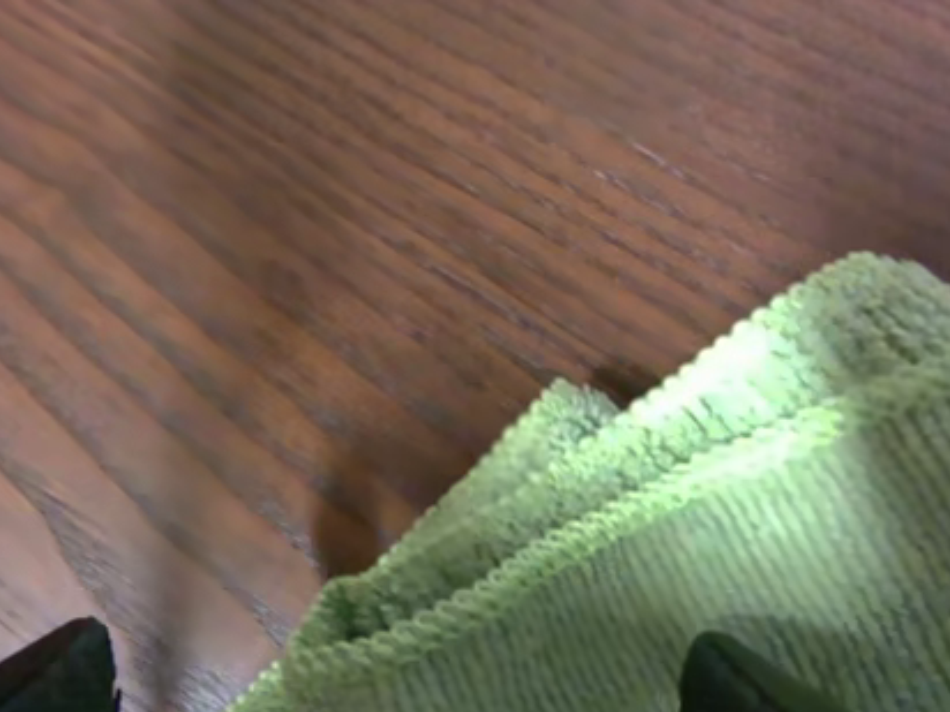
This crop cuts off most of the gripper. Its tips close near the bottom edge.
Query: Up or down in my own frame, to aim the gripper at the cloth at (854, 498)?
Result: up
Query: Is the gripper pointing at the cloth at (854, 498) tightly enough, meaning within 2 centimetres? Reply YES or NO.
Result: NO
